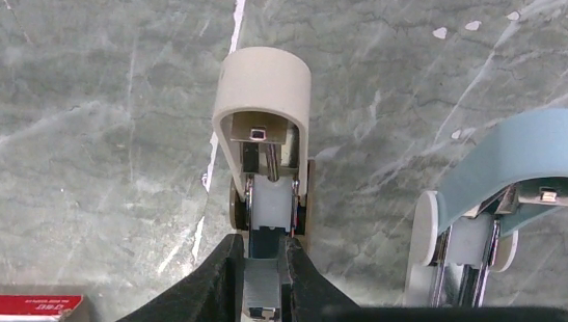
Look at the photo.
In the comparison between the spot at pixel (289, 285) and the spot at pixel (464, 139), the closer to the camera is the spot at pixel (289, 285).
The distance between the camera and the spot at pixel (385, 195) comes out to 167 millimetres.
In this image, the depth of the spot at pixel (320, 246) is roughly 173 millimetres.
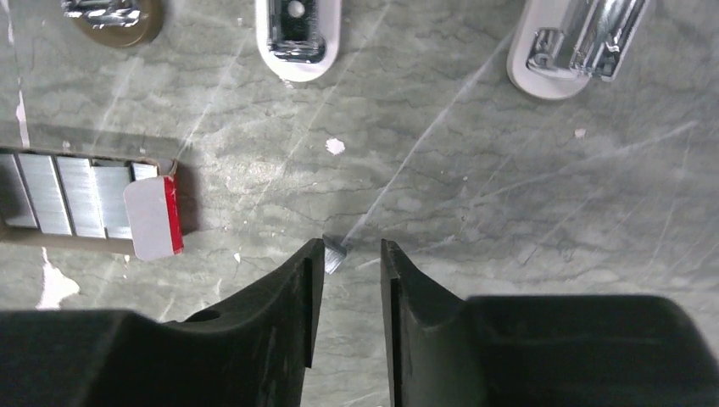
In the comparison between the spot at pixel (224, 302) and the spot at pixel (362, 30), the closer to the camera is the spot at pixel (224, 302).
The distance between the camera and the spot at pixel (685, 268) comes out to 176 millimetres.
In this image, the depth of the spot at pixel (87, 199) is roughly 144 millimetres.
